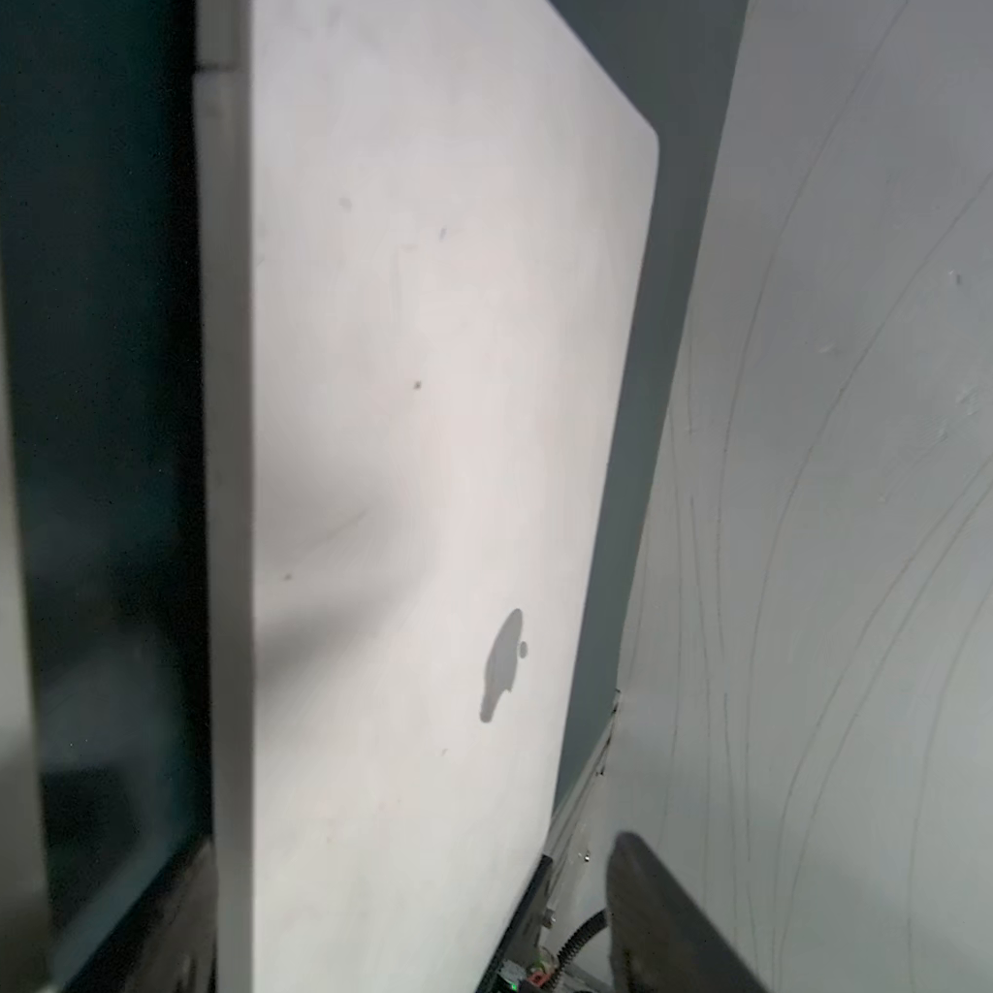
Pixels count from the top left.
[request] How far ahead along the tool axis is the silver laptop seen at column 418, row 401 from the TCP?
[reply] 4.9cm
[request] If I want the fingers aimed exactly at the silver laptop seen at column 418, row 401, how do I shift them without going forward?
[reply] 0.1cm right, then 5.3cm up
